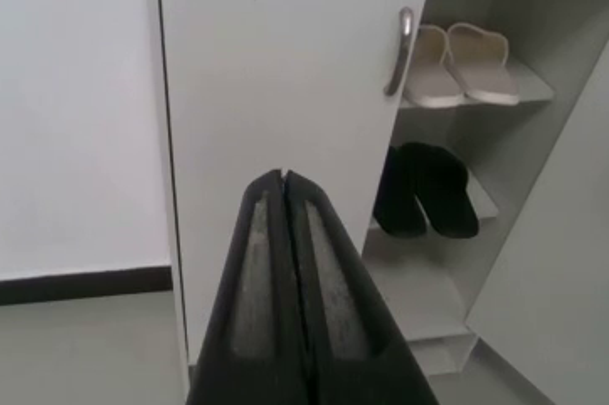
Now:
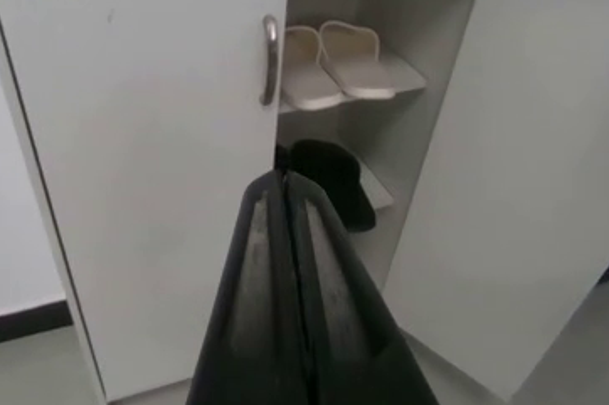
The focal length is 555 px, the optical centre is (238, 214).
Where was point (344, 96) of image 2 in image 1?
[465, 98]
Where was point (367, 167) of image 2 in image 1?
[475, 175]
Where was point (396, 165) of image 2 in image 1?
[507, 176]
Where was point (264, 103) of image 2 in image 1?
[388, 94]
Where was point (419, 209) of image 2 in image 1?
[527, 223]
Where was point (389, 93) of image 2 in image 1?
[513, 100]
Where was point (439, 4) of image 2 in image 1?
[581, 13]
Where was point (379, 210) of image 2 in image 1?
[483, 220]
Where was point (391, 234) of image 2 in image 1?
[492, 245]
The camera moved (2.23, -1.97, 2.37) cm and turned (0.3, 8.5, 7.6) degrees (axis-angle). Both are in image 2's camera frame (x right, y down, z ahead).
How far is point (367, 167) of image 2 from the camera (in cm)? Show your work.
Match in image 1: (475, 175)
Lens distortion: small
With the camera's turn undone = (475, 175) rotated by (-0.3, -8.5, -7.6) degrees = (376, 156)
Disparity in y = 156 − 167 = -11 px
Pixels from centre = 156 − 214 = -58 px
Depth = (focal length × move down − pixels from centre × move ahead) ÷ disparity = (555 × (-1.97) − (-58) × 2.37) ÷ (-11) = (-1093.35 − (-137.46)) ÷ (-11) = -955.89 ÷ (-11) = 86.9 cm
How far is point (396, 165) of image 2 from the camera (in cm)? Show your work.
Match in image 1: (507, 176)
Lens distortion: small
With the camera's turn undone = (507, 176) rotated by (-0.3, -8.5, -7.6) degrees = (405, 153)
Disparity in y = 153 − 165 = -12 px
Pixels from centre = 153 − 214 = -61 px
Depth = (focal length × move down − pixels from centre × move ahead) ÷ disparity = (555 × (-1.97) − (-61) × 2.37) ÷ (-12) = (-1093.35 − (-144.57)) ÷ (-12) = -948.78 ÷ (-12) = 79.1 cm
